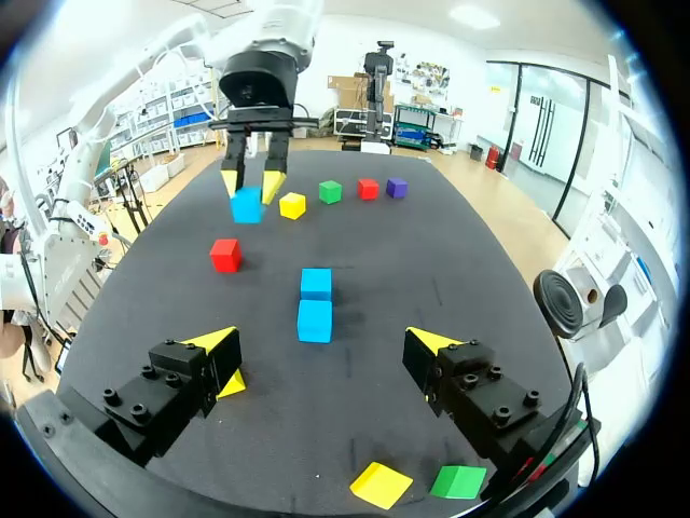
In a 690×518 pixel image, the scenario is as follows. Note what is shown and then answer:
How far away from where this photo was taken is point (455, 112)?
3.547m

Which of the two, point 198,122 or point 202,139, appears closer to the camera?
point 198,122

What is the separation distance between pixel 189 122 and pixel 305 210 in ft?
15.672

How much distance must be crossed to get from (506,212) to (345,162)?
8.305 feet

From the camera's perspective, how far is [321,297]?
0.727 feet

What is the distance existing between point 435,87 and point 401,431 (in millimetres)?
5128

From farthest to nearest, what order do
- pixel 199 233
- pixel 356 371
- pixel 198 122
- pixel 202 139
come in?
1. pixel 202 139
2. pixel 198 122
3. pixel 199 233
4. pixel 356 371

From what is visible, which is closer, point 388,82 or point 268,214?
point 268,214

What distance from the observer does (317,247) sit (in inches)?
12.37

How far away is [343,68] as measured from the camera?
3.103 m

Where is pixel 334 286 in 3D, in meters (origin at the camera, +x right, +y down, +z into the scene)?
(0.006, 0.042, 0.262)

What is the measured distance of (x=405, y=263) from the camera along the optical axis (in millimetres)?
293

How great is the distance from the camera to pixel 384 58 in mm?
1706

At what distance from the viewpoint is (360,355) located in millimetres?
197

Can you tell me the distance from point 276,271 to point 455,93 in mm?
5210

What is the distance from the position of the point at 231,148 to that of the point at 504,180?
4.279m

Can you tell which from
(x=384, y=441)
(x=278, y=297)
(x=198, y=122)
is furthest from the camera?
(x=198, y=122)

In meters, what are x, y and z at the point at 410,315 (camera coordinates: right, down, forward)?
(0.088, 0.071, 0.231)

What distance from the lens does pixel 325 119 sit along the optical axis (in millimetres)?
3654

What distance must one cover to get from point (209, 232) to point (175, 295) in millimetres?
129

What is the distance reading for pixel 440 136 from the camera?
12.028 feet

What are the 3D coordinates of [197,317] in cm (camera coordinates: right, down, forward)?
(-14.7, 7.5, 21.6)

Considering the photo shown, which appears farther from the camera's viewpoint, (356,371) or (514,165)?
(514,165)
